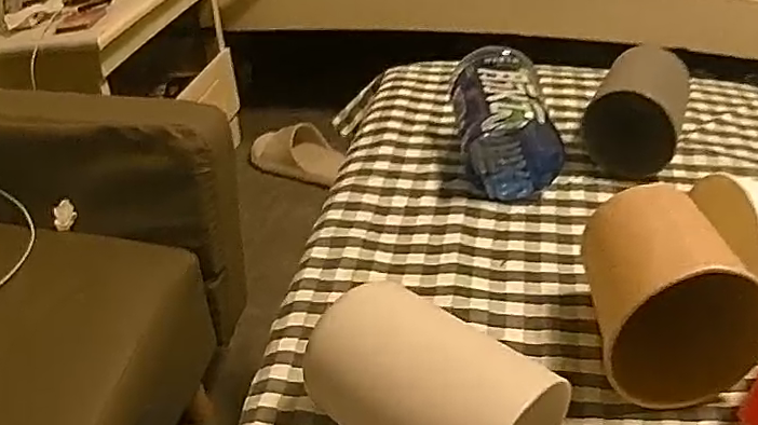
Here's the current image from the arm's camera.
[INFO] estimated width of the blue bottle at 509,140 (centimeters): 6
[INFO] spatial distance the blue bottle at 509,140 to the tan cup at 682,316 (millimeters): 160
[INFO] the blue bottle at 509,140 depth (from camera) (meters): 0.42
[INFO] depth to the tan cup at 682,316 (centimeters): 33
